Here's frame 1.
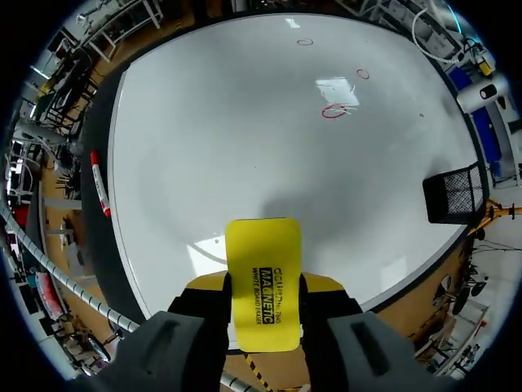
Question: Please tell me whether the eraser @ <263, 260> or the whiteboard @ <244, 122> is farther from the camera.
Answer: The whiteboard

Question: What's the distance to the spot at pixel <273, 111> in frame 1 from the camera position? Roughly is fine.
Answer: Roughly 19 cm

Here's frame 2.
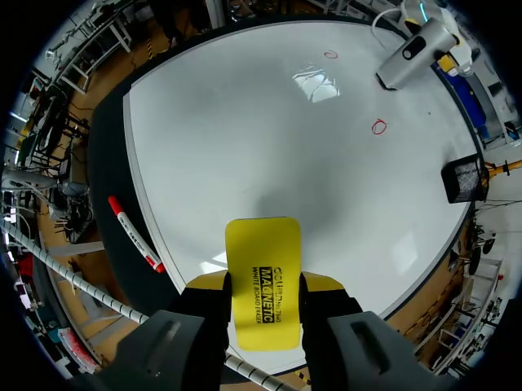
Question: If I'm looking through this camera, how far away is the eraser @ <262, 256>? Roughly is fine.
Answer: Roughly 11 cm

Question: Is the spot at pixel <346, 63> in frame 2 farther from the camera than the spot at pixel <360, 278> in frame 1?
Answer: Yes

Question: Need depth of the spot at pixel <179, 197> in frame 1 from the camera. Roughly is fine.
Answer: Roughly 19 cm

